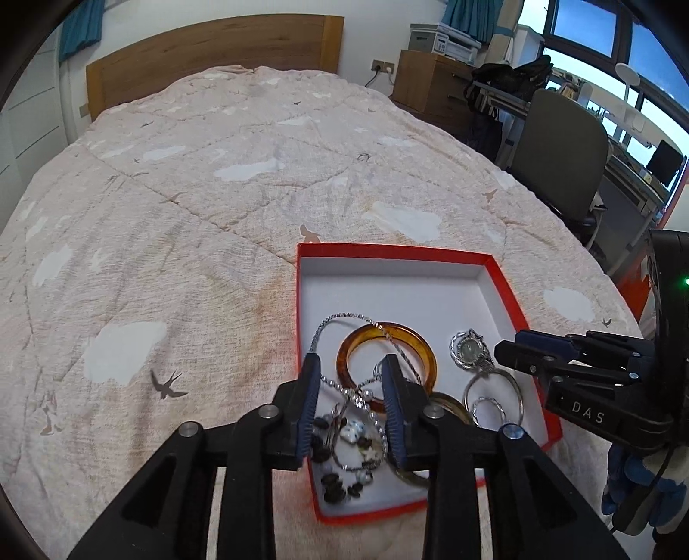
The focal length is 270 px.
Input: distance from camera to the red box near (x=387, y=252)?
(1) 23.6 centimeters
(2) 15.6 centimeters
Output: 1
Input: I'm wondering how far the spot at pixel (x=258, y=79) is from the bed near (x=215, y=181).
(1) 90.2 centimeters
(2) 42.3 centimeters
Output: 1
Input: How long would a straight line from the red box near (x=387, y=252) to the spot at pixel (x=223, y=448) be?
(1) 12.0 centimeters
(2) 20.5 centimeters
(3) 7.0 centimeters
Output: 2
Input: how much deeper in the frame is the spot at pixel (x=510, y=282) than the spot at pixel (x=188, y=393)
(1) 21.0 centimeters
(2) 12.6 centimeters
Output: 2
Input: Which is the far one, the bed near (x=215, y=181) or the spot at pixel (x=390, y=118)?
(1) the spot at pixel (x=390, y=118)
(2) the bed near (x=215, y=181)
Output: 1
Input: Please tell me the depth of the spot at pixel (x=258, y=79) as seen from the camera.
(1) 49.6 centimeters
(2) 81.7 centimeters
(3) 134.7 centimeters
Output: 2
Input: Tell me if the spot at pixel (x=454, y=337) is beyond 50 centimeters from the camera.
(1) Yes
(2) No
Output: 2
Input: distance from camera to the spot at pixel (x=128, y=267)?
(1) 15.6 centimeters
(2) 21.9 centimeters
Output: 2
